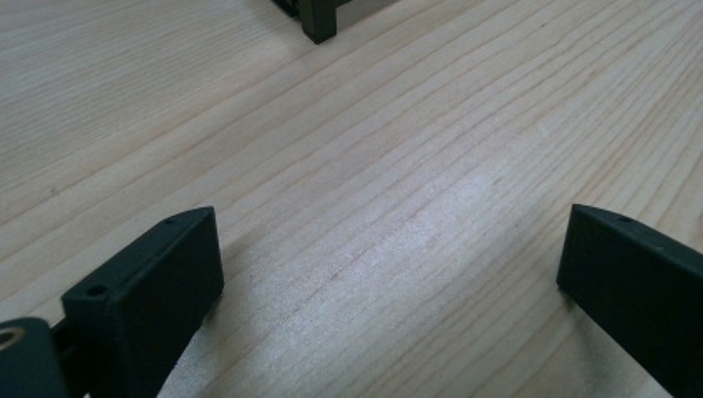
The z-distance from the camera to the spot at column 48, row 257 is 50 millimeters.
The distance of the spot at column 183, row 141 from the spot at column 579, row 50 is about 73 millimeters.
Relative to the camera, the spot at column 579, row 50 sits at a depth of 67 millimeters.
